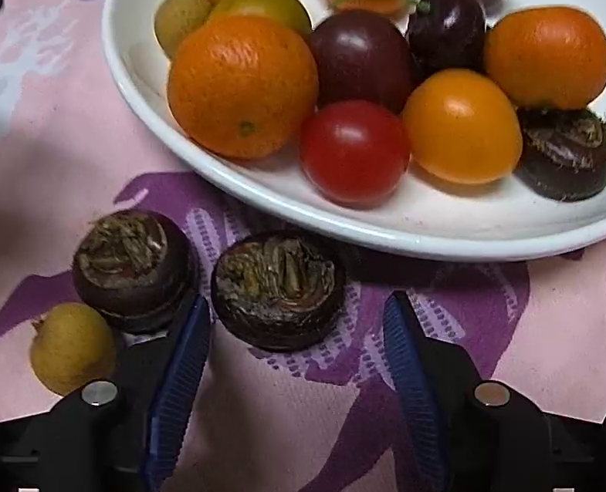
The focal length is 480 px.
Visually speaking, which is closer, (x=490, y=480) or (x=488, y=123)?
(x=490, y=480)

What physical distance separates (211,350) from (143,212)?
46mm

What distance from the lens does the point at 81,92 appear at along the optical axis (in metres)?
0.18

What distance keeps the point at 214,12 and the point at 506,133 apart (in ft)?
0.35

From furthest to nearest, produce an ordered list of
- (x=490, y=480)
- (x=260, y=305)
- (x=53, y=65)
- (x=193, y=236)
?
(x=53, y=65) → (x=193, y=236) → (x=260, y=305) → (x=490, y=480)

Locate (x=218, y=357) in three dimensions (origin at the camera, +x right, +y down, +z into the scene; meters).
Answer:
(-0.024, 0.032, 0.133)

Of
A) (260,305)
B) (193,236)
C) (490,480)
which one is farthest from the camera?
(193,236)

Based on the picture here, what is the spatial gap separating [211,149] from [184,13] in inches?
2.54

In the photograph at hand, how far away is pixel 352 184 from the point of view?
0.13 metres

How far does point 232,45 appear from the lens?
11.7 cm

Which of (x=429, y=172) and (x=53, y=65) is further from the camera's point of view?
(x=53, y=65)

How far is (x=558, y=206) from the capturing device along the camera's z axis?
0.14m

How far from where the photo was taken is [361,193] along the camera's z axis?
13.4cm

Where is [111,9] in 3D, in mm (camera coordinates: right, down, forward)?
(-73, -87, 152)

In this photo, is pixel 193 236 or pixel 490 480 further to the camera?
pixel 193 236

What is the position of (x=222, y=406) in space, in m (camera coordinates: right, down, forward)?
(-0.022, 0.045, 0.126)

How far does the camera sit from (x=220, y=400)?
12.7 cm

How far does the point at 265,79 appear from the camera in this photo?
117 millimetres

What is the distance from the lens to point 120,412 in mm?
78

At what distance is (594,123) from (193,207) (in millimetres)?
140

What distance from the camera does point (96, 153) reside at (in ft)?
0.54

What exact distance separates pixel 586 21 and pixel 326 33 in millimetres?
83

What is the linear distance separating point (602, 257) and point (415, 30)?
4.05 inches
